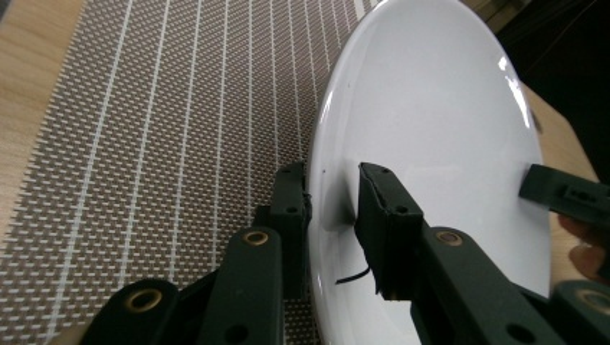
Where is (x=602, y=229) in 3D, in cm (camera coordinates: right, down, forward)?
(19.0, 3.6, 19.8)

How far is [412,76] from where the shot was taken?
0.506 feet

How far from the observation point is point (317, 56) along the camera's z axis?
0.180 meters

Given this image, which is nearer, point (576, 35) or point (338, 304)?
point (338, 304)

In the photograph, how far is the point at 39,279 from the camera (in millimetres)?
74

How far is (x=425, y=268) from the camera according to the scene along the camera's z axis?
68mm

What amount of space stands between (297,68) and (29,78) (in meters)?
0.111

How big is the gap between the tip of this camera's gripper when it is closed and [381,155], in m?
0.034

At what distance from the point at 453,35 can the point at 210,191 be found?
5.88 inches

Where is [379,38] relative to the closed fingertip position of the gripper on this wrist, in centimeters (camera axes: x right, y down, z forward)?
(2.0, -6.1, 1.0)

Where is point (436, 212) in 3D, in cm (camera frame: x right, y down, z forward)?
(6.9, 2.1, 16.3)

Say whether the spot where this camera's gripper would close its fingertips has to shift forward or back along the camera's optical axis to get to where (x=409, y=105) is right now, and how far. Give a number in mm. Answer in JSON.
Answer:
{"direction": "forward", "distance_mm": 42}

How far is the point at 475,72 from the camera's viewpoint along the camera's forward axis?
0.182 meters

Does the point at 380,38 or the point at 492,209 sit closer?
the point at 380,38

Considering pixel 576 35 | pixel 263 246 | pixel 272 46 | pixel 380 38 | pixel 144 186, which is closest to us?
pixel 263 246

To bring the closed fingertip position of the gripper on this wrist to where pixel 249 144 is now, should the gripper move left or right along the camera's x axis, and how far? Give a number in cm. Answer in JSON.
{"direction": "left", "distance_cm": 3.2}

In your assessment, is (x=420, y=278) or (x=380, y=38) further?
(x=380, y=38)

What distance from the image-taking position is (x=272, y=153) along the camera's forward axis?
0.436ft

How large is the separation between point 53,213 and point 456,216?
0.173 metres

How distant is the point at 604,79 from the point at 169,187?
1.610 m

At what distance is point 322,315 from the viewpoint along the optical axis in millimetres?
79

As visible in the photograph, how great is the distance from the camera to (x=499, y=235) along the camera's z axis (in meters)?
0.184

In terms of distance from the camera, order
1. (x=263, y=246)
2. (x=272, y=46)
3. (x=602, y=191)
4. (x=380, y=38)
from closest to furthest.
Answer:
(x=263, y=246) → (x=380, y=38) → (x=272, y=46) → (x=602, y=191)

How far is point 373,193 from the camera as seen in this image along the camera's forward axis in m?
0.083

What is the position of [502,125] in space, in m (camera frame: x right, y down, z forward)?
(0.125, -0.029, 0.195)

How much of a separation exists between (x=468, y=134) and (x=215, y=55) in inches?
5.78

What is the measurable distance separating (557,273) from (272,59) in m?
0.313
